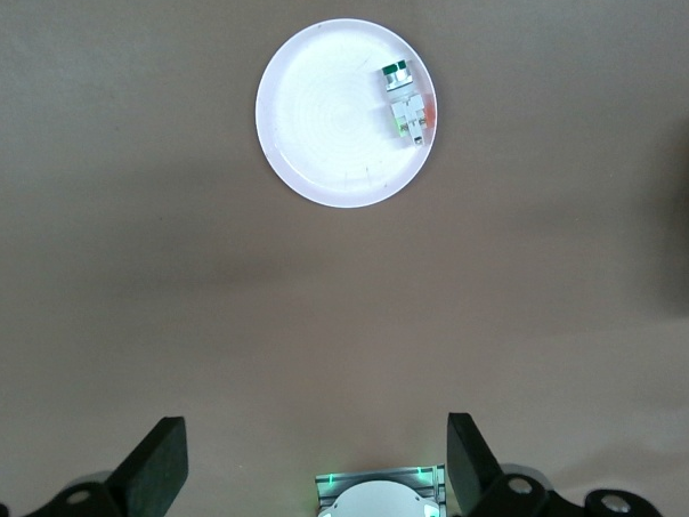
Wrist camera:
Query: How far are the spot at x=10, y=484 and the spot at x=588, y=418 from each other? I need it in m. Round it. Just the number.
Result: 0.85
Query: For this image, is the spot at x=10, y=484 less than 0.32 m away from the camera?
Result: Nope
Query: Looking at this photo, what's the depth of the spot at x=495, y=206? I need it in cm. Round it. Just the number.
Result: 50
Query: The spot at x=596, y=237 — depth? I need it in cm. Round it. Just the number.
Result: 51
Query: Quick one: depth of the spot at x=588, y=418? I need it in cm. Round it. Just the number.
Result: 62
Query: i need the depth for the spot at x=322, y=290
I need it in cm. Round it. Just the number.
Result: 54
